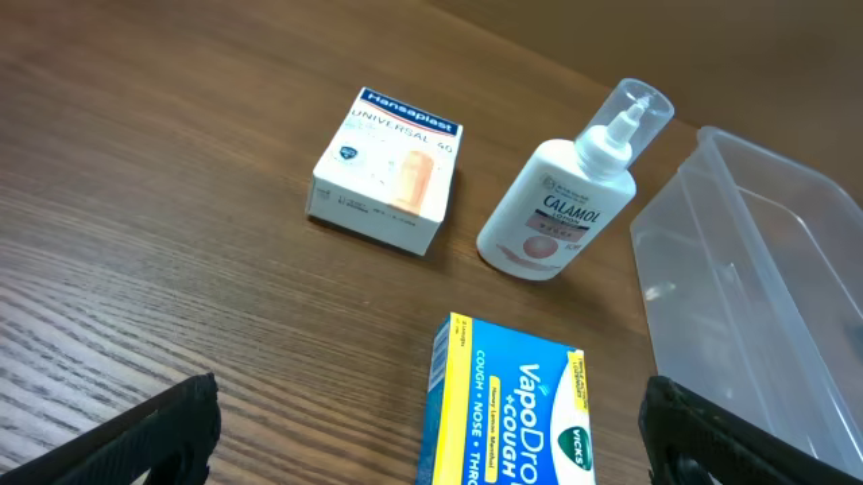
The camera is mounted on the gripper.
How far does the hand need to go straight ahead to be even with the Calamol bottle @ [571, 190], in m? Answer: 0.156 m
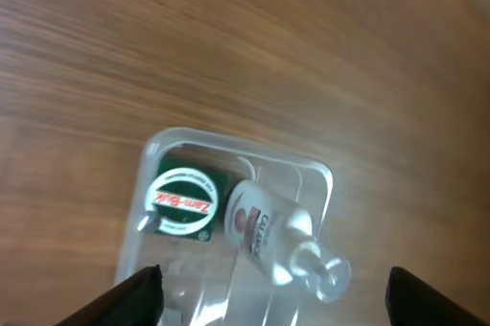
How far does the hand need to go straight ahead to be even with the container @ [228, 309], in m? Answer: 0.162 m
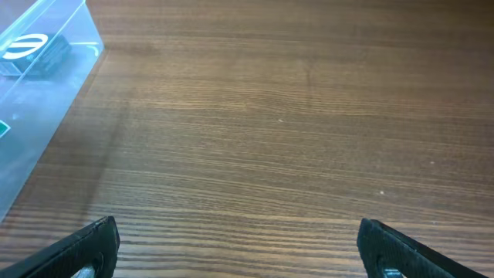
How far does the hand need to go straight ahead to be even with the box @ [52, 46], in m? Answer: 0.198 m
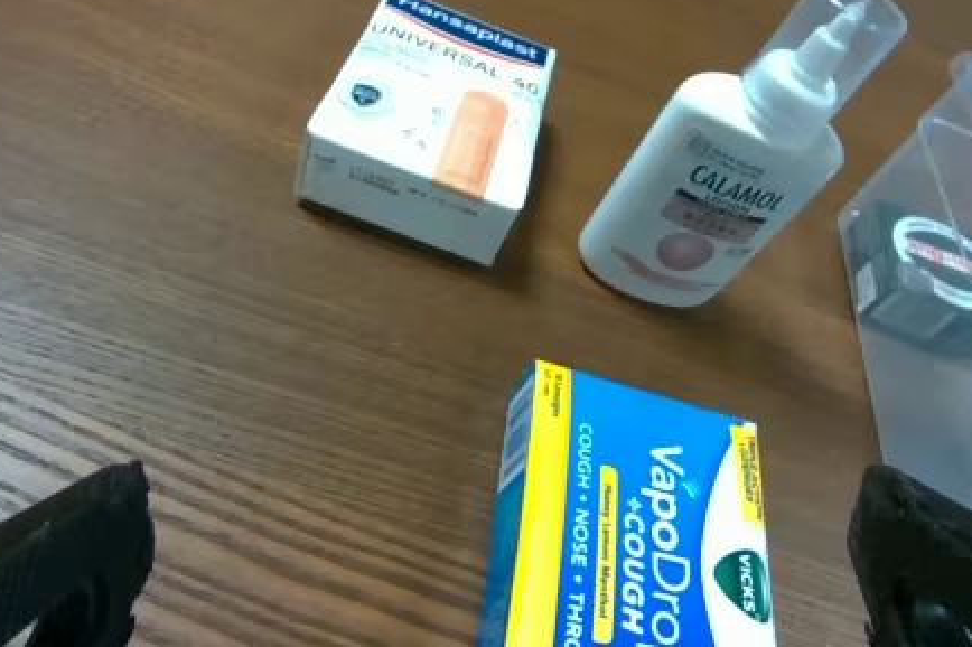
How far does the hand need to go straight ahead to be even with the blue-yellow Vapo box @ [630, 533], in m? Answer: 0.076 m
